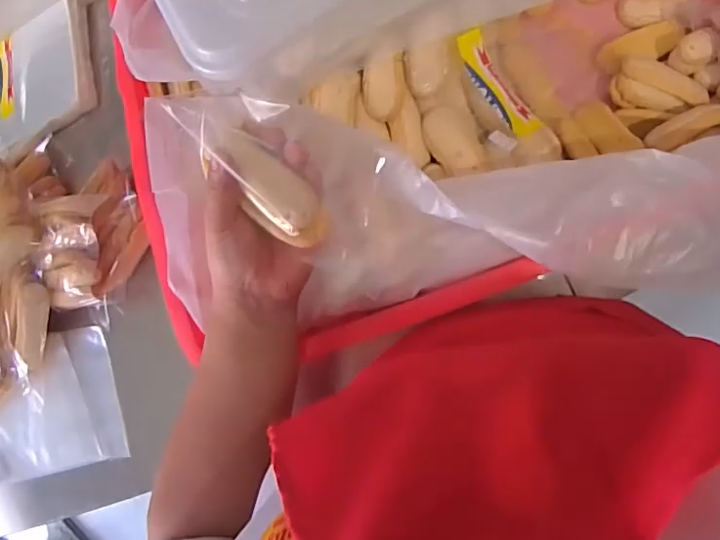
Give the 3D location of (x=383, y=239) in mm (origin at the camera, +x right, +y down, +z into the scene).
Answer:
(17, -22, 431)

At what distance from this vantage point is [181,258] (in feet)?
1.391

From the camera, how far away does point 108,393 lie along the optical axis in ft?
1.825

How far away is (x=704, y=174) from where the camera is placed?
369 millimetres

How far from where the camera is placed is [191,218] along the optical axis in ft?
1.420

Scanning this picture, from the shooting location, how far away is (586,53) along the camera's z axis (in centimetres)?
49.3

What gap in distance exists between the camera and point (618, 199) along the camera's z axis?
365mm

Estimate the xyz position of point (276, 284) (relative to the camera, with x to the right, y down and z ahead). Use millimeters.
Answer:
(-55, 10, 395)

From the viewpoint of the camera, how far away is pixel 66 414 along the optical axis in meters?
0.556

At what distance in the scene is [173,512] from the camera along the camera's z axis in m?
0.371

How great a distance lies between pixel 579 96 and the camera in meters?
0.489

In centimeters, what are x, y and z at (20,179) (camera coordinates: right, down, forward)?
(-34.7, -7.2, 52.6)
